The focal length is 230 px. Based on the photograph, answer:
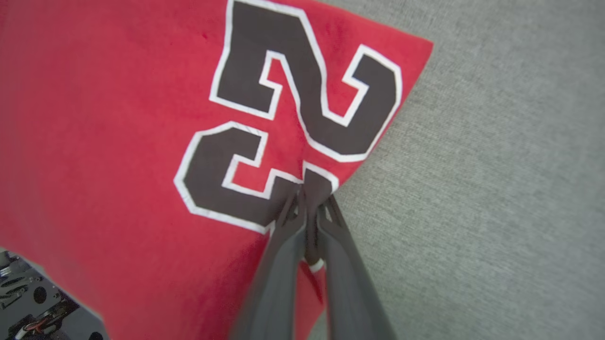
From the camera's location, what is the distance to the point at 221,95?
100 millimetres

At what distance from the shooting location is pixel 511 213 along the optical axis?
9.9 centimetres

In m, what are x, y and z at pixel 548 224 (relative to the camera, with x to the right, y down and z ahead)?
(0.110, 0.024, 0.097)

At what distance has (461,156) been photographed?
102 millimetres

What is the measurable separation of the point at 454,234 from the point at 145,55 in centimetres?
16.1

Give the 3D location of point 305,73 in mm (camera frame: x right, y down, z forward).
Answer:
(2, -39, 95)

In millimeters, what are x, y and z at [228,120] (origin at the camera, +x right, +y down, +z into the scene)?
(-31, -21, 100)

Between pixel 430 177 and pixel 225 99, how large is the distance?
0.097 meters

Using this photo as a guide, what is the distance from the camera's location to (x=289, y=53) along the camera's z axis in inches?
3.81

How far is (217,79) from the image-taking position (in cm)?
10.0

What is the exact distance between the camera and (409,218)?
0.338 ft

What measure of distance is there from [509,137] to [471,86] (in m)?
0.029

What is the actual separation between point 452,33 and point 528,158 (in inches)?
2.67

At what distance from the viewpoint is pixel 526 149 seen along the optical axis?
10.0 centimetres

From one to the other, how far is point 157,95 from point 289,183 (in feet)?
0.232

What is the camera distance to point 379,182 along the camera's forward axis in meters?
0.105

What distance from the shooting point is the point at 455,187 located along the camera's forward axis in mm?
102

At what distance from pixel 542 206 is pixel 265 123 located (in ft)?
0.418
